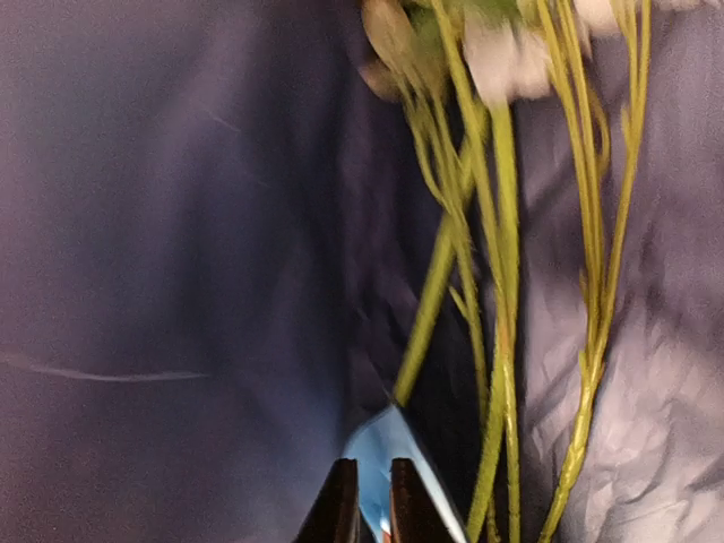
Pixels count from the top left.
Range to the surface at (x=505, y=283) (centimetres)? About 14.9 centimetres.
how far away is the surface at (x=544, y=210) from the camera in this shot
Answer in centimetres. Approximately 13.4 centimetres.
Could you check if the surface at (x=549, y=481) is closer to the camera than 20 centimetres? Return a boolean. True
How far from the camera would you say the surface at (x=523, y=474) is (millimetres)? The depth is 141 millimetres.
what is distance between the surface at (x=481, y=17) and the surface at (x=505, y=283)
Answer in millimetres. I get 104 millimetres.
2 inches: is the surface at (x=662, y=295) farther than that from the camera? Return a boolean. True
